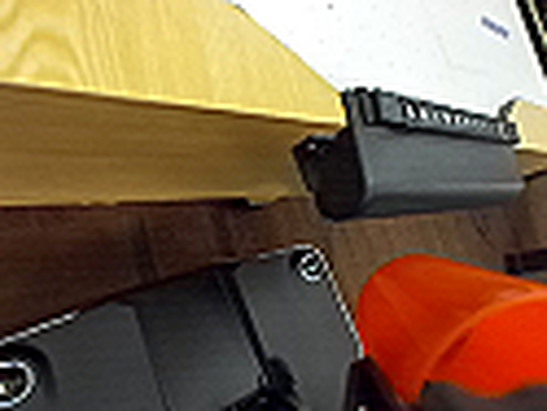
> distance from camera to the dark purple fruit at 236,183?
not found
> Does the point at 404,41 or the point at 159,268 sit farther from the camera?
the point at 159,268
> At what distance from the camera does the dark wood floor at 107,251 appear?
91.7 centimeters
